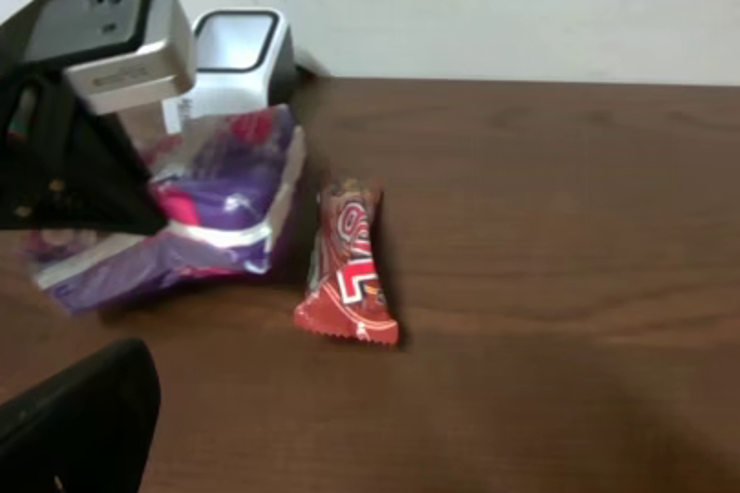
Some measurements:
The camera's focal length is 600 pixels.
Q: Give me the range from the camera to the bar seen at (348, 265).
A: 31.6 cm.
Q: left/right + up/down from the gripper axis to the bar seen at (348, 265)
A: 5.1 cm to the left, then 10.8 cm down.
